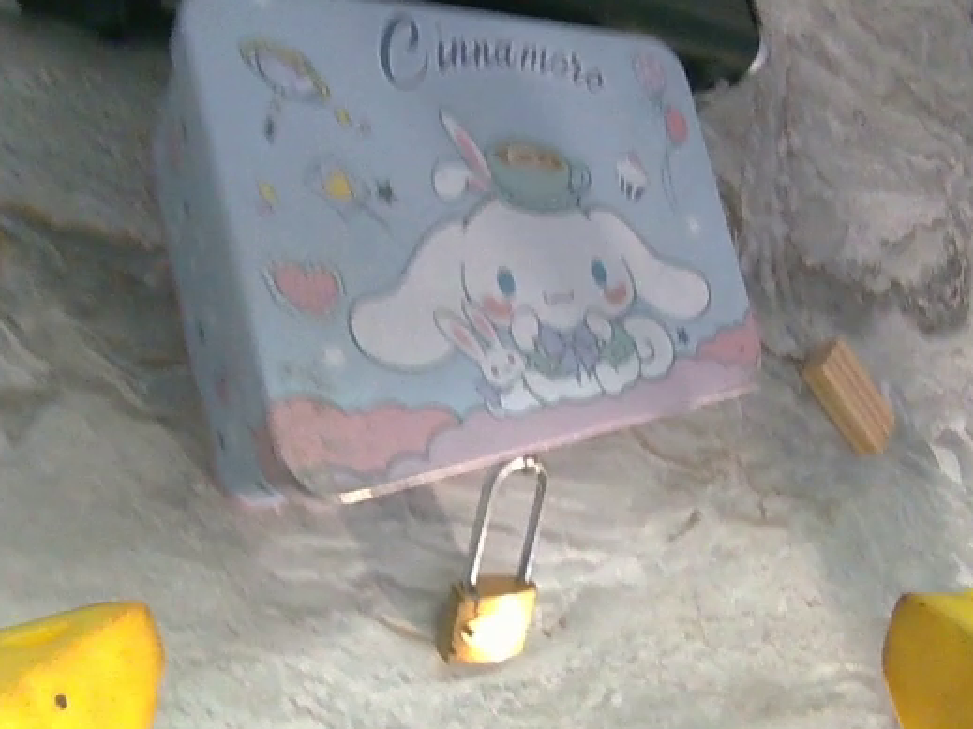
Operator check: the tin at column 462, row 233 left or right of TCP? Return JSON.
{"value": "left"}
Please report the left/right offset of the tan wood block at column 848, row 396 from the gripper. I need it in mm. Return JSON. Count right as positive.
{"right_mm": 176}
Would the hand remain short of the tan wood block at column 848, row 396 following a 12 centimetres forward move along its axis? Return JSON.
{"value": true}
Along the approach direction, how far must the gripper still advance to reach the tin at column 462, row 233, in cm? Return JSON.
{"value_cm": 12.5}
